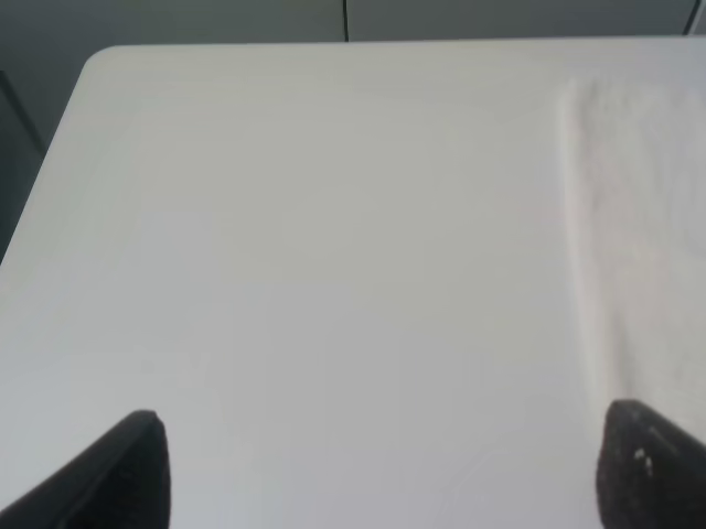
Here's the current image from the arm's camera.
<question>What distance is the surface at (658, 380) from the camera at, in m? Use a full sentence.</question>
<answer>The estimated depth of the surface at (658, 380) from the camera is 0.420 m.</answer>
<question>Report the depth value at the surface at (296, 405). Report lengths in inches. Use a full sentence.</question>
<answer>The surface at (296, 405) appears at a camera distance of 16.4 in.</answer>
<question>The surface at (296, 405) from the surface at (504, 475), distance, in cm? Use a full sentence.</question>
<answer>The surface at (296, 405) and the surface at (504, 475) are 13.0 cm apart.</answer>
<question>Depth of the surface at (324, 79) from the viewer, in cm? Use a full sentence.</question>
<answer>Along the camera's viewing axis, the surface at (324, 79) is 61.1 cm out.</answer>
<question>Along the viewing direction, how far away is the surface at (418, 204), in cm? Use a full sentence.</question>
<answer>The camera is separated from the surface at (418, 204) by 51.5 cm.</answer>
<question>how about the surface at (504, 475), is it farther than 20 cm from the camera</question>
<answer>Yes.</answer>
